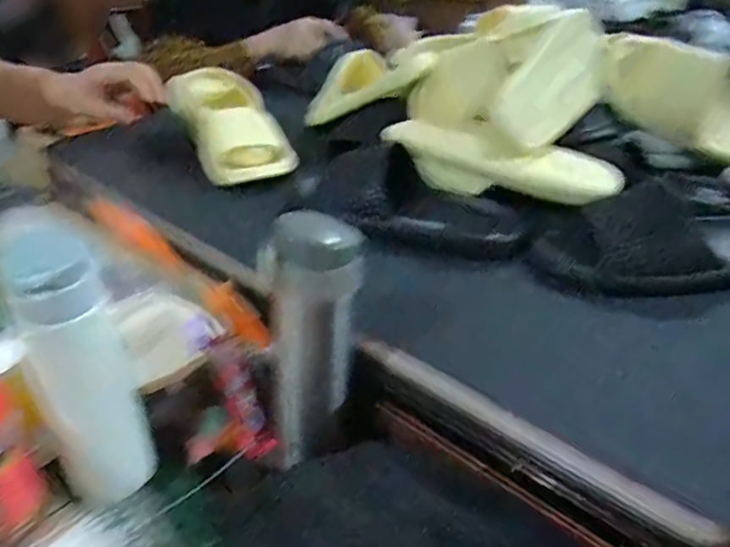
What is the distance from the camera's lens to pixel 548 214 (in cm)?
62.2

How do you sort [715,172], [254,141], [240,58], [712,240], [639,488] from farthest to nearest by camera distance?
1. [240,58]
2. [254,141]
3. [715,172]
4. [712,240]
5. [639,488]

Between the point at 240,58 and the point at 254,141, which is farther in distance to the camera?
the point at 240,58

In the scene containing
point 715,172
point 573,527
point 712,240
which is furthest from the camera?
point 715,172

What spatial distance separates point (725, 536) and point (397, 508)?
22.8cm

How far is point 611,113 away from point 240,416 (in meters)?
0.518

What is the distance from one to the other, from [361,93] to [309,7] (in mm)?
596

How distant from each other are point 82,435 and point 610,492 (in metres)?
0.392

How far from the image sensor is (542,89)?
0.714 meters

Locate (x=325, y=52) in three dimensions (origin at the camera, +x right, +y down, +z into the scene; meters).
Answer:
(-0.070, -0.394, 1.079)

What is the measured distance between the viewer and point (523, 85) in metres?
0.726

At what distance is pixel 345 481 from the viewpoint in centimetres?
49.6

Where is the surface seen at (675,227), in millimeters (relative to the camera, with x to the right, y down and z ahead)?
(298, -44, 581)

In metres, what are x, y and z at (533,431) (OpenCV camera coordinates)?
(0.119, 0.111, 0.427)

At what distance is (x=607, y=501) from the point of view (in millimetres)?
395

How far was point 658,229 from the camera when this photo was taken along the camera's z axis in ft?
1.916

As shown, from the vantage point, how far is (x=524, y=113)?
0.754 m

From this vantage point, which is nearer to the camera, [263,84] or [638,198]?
[638,198]

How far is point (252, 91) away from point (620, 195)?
55.8cm

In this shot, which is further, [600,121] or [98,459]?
[600,121]

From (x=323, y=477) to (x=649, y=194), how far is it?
40.7cm

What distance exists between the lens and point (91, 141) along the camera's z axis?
2.773ft

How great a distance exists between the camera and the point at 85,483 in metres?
0.487
